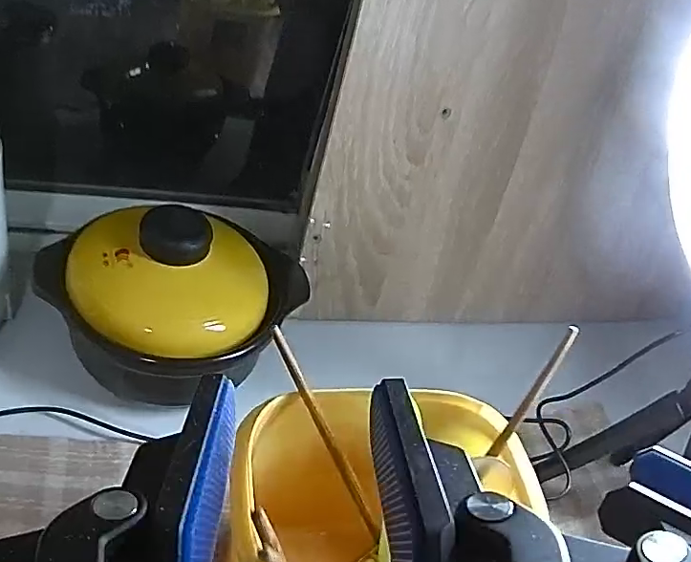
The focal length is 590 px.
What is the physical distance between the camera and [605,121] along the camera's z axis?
50.0 centimetres

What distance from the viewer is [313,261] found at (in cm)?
48.5

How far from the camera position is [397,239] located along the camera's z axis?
50.0 cm

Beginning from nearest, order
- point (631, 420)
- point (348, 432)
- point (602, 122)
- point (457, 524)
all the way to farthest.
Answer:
point (457, 524) → point (348, 432) → point (631, 420) → point (602, 122)

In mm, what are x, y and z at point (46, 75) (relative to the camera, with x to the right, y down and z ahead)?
(-260, -178, 445)

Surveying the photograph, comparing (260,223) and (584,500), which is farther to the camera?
(260,223)

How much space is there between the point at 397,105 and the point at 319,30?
0.395 feet

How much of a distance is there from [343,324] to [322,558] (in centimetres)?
25.4

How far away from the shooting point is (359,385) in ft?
1.631

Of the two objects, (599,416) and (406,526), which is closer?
(406,526)

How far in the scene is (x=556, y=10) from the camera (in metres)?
0.421

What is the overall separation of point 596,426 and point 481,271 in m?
0.194

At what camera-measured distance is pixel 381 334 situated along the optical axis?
55.4 cm

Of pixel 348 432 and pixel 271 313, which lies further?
pixel 271 313

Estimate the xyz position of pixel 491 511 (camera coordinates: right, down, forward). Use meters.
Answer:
(0.022, 0.033, 0.079)

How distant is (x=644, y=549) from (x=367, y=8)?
0.384 m

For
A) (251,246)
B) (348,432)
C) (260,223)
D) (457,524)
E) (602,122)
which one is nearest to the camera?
(457,524)

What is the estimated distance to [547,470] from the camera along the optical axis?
16.23 inches

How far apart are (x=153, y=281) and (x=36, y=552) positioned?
306mm

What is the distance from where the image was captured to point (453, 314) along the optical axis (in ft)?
1.898

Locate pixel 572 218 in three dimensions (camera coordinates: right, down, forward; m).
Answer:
(0.226, -0.060, 0.554)

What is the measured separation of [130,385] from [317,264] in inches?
7.28

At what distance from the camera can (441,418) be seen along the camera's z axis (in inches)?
11.93
